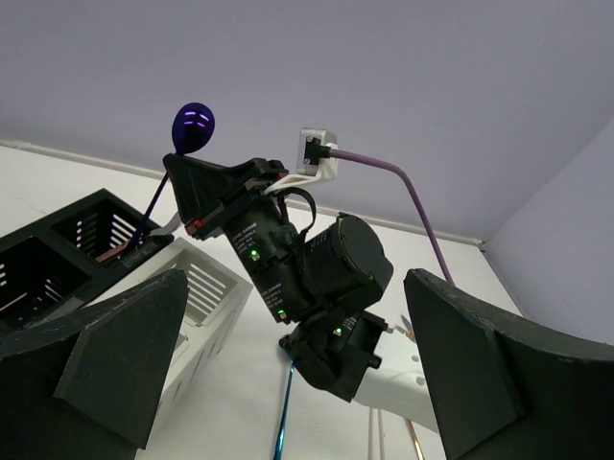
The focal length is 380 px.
In camera coordinates, the white caddy at pixel (x=206, y=287) has a depth of 45.2cm.
In camera coordinates, the spot at (x=187, y=202) has a depth of 35.9cm.
In camera coordinates, the black caddy at pixel (x=58, y=264) has a depth of 37.5cm.
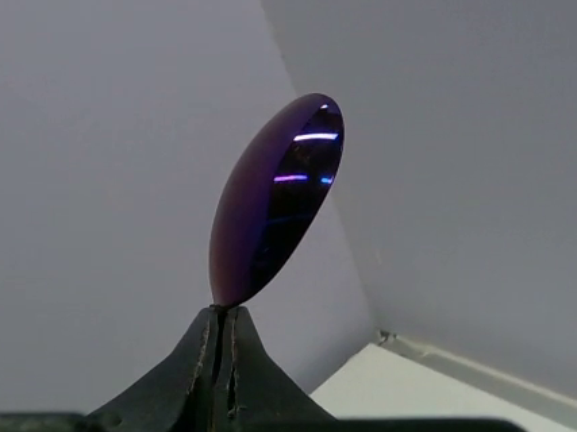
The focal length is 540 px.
In camera coordinates, the spot at (x=230, y=226) has a depth of 13.1cm.
In camera coordinates, the bowl at pixel (x=279, y=200) has a depth of 12.4cm.
In camera coordinates, the spot at (x=39, y=227) has a depth of 41.4cm.
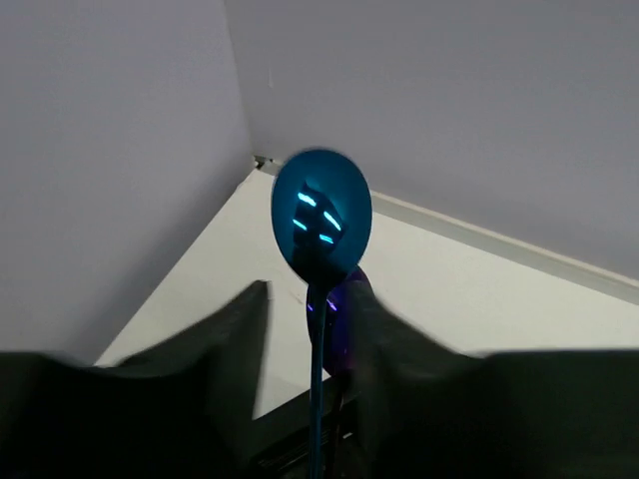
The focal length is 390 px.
In camera coordinates, the spot at (x=361, y=315) has a depth of 10.4cm.
In camera coordinates, the blue spoon at pixel (x=321, y=215) has a depth of 12.9cm.
In camera coordinates, the spot at (x=507, y=318) has a depth of 35.9cm.
